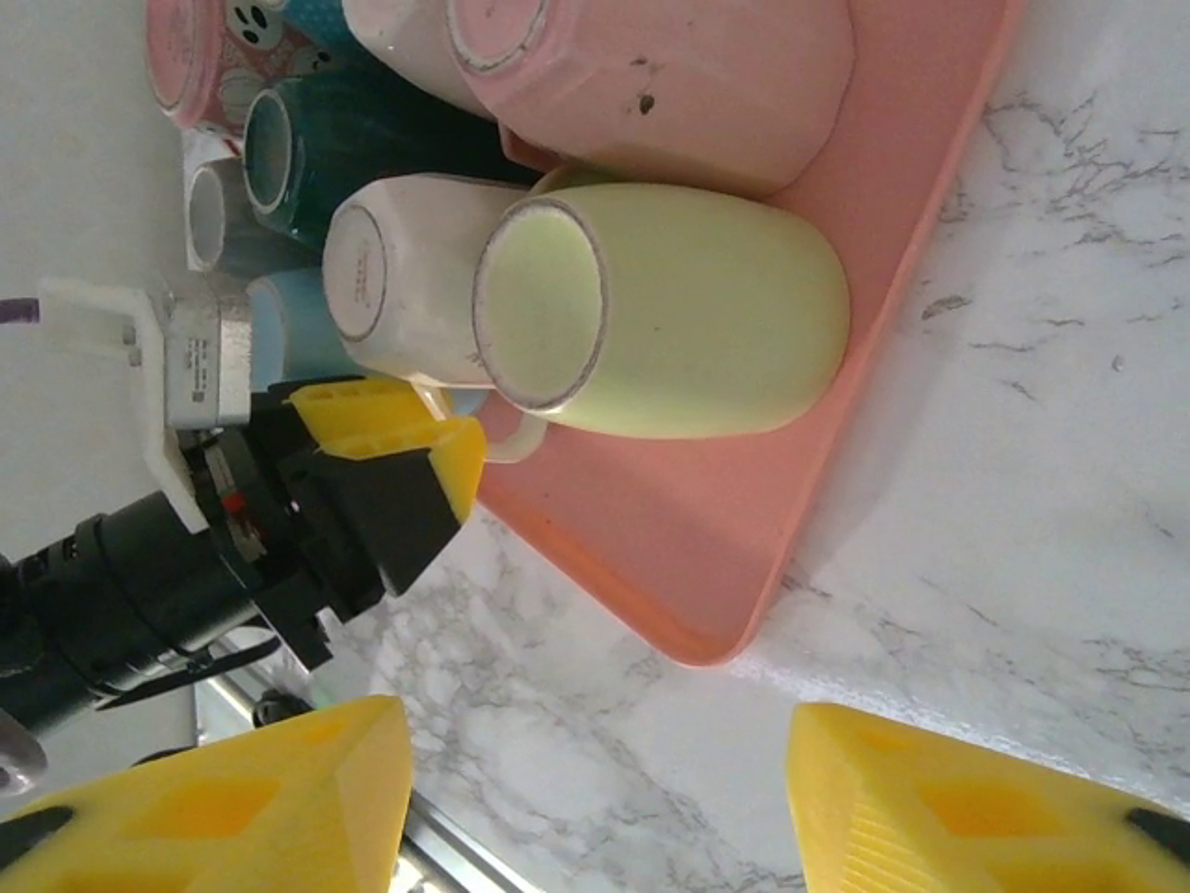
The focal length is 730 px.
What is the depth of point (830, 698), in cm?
26.4
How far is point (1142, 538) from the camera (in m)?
0.195
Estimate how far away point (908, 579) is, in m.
0.241
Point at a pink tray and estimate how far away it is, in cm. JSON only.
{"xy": [675, 531], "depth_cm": 30.3}
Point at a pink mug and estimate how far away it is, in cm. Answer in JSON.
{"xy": [713, 93], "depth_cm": 20.4}
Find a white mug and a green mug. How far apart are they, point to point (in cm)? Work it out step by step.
White mug: pixel (406, 237), depth: about 23.2 cm
Green mug: pixel (642, 307), depth: about 18.3 cm
Offset across the image: about 7.9 cm
Depth offset = 23.2 - 18.3 = 4.9 cm
Total distance = sqrt(offset across the image^2 + depth offset^2) = sqrt(7.9^2 + 4.9^2) = 9.3 cm
